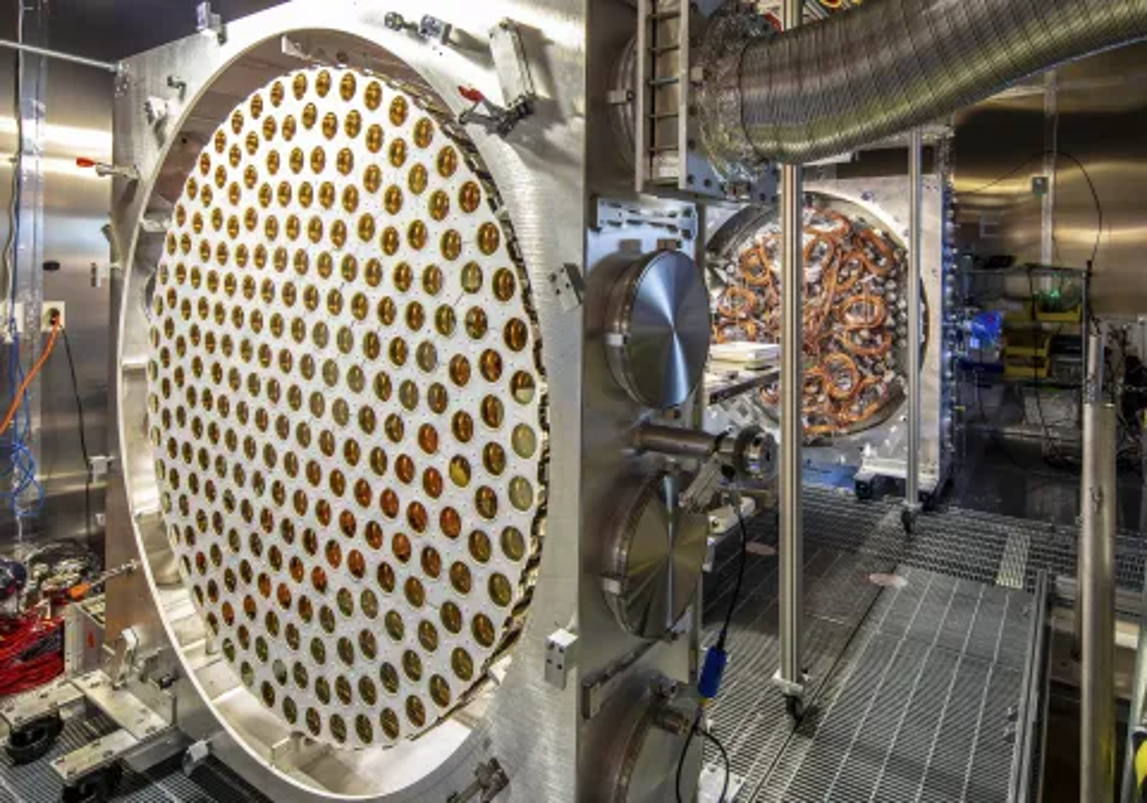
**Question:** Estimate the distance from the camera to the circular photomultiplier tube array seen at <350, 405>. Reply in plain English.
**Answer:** Depth: 201 cm.

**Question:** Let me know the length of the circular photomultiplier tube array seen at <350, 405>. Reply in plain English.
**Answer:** 147 cm, roughly.

